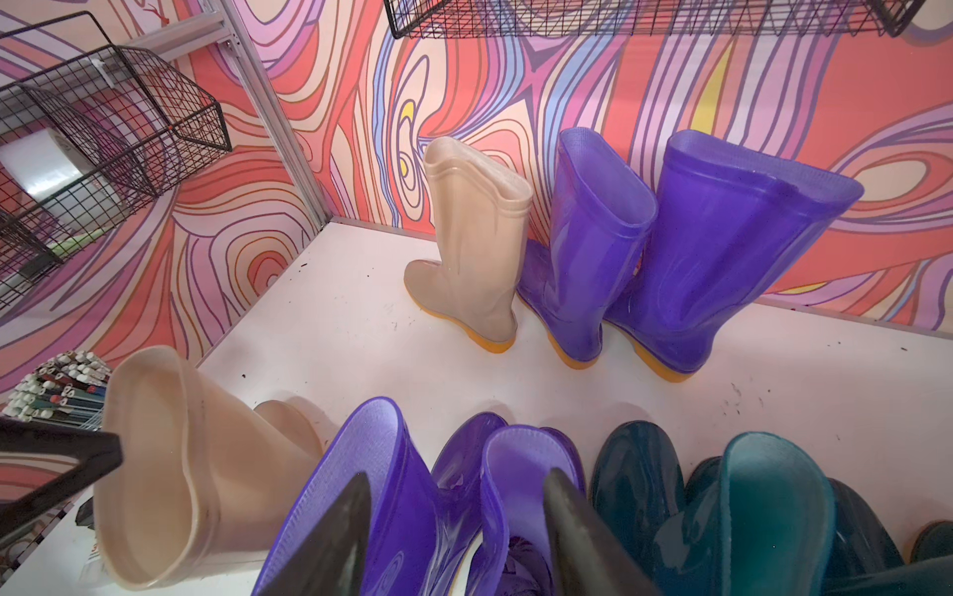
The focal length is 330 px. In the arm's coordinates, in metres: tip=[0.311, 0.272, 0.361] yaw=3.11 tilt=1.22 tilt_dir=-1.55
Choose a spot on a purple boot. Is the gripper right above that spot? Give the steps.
Purple boot: pixel (577, 274)
Where the gripper would land: (500, 594)
Gap right in the picture: about 0.107 m
Gap up in the picture: about 0.243 m
Picture right, in the arm's axes = (cos(yaw), sin(yaw)) = (cos(3.11), sin(3.11)) = (-1.000, 0.032)
Picture up, in the arm's axes = (-sin(yaw), cos(yaw)) = (-0.032, -1.000)
Move = gap right * picture right + gap up * picture up = 0.107 * (-1.000, 0.032) + 0.243 * (-0.032, -1.000) = (-0.115, -0.240) m
New position = tip + move = (0.311, 0.272) + (-0.115, -0.240) = (0.196, 0.032) m
Distance to move = sqrt((-0.115)^2 + (-0.240)^2) = 0.266 m
Lined up (within 0.02 m)? 0.266 >= 0.02, so no
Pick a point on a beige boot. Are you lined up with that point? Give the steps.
Beige boot: pixel (481, 197)
Where the gripper would land: (500, 594)
Gap right in the picture: about 0.009 m, ignoring height (the point only appears left of the landing spot because of the viewpoint)
Gap up in the picture: about 0.295 m
Picture right, in the arm's axes = (cos(yaw), sin(yaw)) = (cos(3.11), sin(3.11)) = (-1.000, 0.032)
Picture up, in the arm's axes = (-sin(yaw), cos(yaw)) = (-0.032, -1.000)
Move = gap right * picture right + gap up * picture up = 0.009 * (-1.000, 0.032) + 0.295 * (-0.032, -1.000) = (-0.018, -0.295) m
New position = tip + move = (0.311, 0.272) + (-0.018, -0.295) = (0.293, -0.023) m
Distance to move = sqrt((-0.018)^2 + (-0.295)^2) = 0.296 m
Lined up (within 0.02 m)? 0.296 >= 0.02, so no
